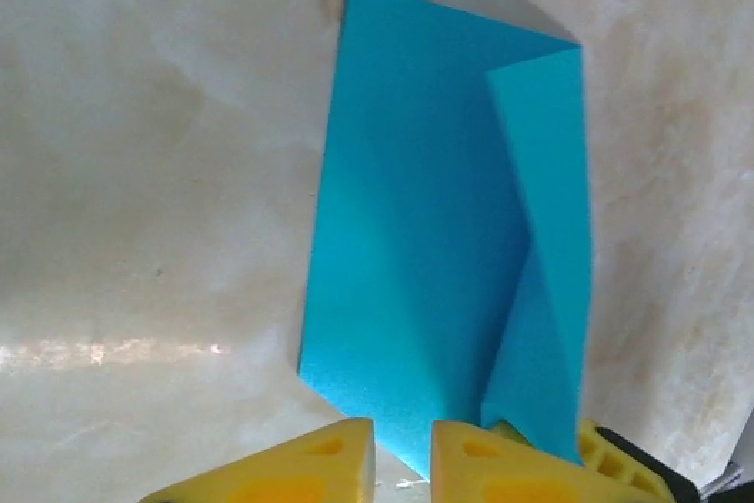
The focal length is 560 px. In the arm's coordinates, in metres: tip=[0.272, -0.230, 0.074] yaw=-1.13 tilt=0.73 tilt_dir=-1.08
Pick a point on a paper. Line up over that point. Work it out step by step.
Paper: at (423, 253)
Where the gripper would land: (235, 307)
Error right in the picture ≈ 0.059 m
Error up in the picture ≈ -0.002 m
Picture right, in the arm's axes = (cos(yaw), sin(yaw)) = (cos(-1.13), sin(-1.13)) = (0.427, -0.904)
Picture up, in the arm's axes = (-sin(yaw), cos(yaw)) = (0.904, 0.427)
Move = error right × picture right + error up × picture up = 0.059 × (0.427, -0.904) + (-0.002) × (0.904, 0.427) = (0.023, -0.054) m
New position = tip + move = (0.272, -0.230) + (0.023, -0.054) = (0.295, -0.284) m
Distance to move = √(0.023² + (-0.054)²) = 0.059 m
Lined up before the move (within 0.02 m)? 0.059 ≥ 0.02, so no
